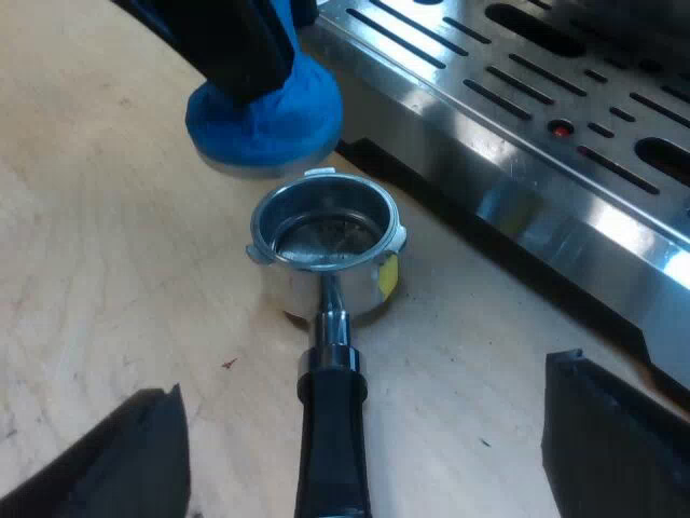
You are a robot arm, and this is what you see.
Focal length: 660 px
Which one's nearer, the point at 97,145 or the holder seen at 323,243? The holder seen at 323,243
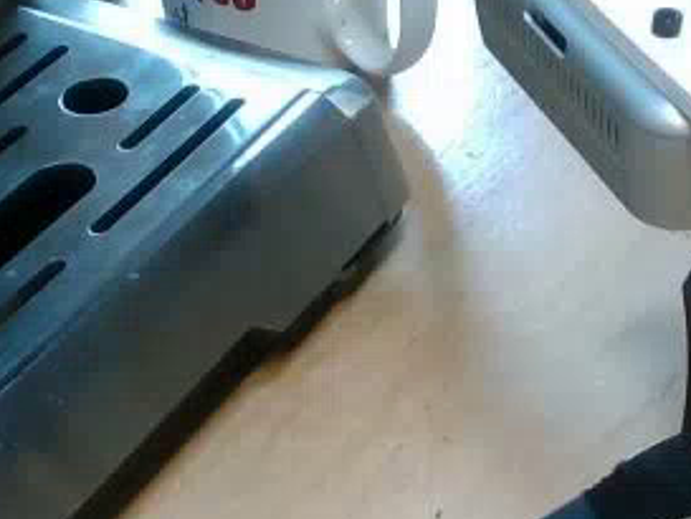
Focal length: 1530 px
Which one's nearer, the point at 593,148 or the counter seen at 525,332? The point at 593,148
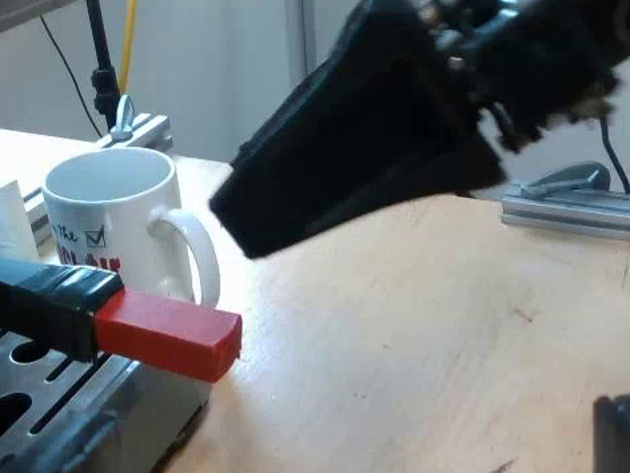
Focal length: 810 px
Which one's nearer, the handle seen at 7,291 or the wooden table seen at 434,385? The handle
